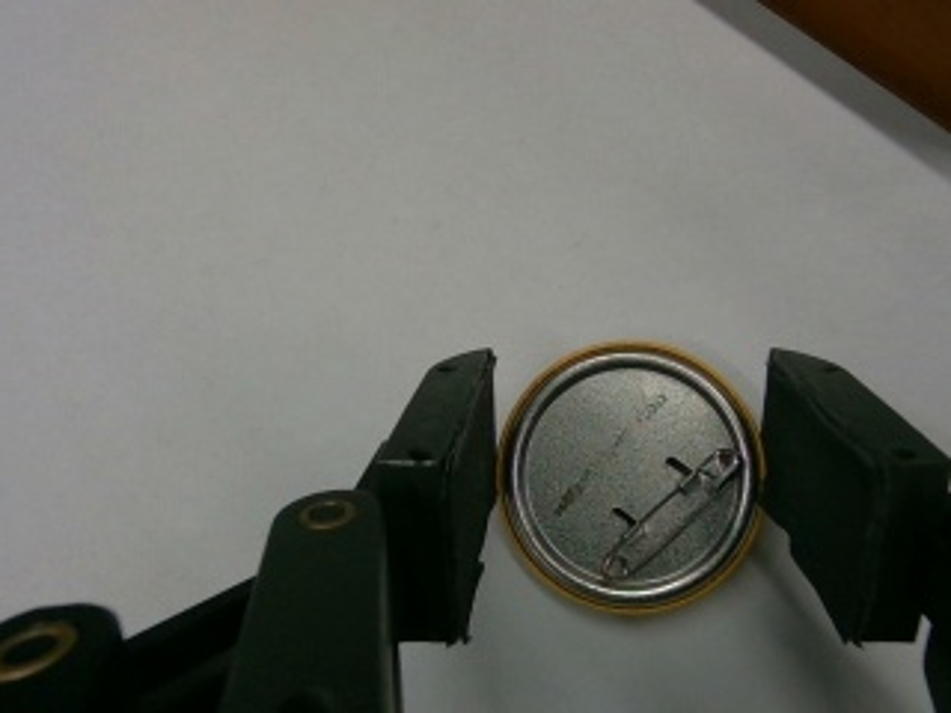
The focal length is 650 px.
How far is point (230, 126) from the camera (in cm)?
15.2
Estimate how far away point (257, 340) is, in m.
0.130
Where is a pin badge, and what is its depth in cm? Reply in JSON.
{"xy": [628, 473], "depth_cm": 9.1}
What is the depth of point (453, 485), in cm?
7.0
